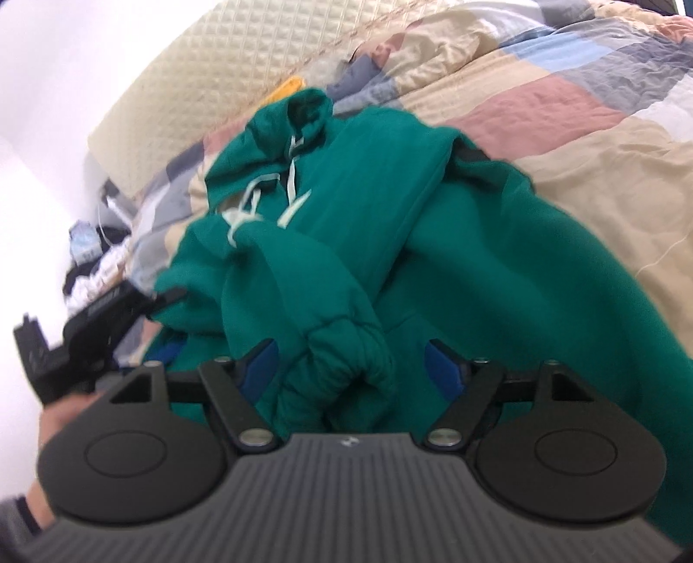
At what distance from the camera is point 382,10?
757 mm

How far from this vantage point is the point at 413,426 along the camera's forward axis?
15.8cm

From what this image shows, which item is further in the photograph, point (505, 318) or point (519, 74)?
point (519, 74)

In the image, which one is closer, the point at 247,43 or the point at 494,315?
the point at 494,315

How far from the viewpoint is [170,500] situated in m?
0.035

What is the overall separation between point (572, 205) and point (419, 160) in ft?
0.444

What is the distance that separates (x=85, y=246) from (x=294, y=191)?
1.208 meters

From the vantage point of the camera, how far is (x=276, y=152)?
53.1 centimetres

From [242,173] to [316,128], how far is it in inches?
6.16

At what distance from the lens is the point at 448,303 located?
191 mm

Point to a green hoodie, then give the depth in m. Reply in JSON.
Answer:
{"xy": [476, 268], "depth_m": 0.181}

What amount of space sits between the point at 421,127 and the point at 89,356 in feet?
1.324

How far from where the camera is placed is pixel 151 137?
93.7 centimetres

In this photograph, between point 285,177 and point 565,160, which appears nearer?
point 565,160

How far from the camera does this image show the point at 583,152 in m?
0.232

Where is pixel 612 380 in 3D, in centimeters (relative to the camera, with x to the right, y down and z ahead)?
(11.5, 4.9, 10.1)

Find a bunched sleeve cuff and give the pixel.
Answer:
[341, 346]

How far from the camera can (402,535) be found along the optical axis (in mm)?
33

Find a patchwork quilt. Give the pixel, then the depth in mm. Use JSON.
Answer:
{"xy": [584, 108], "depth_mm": 275}

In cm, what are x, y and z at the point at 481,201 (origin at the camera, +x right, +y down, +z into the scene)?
(10.2, -5.3, 23.6)
